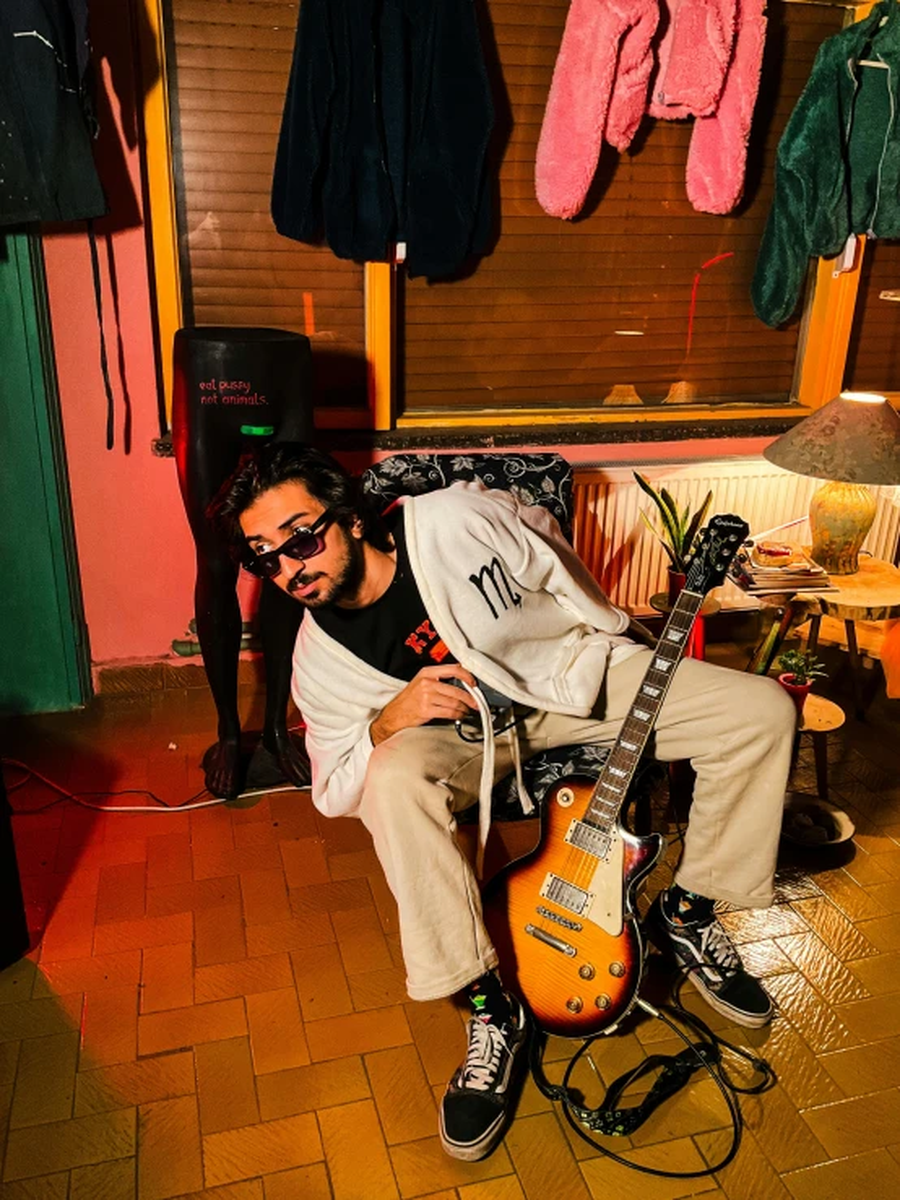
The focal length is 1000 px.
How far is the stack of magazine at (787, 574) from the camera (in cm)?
272.1
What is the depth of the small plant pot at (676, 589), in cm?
277.1
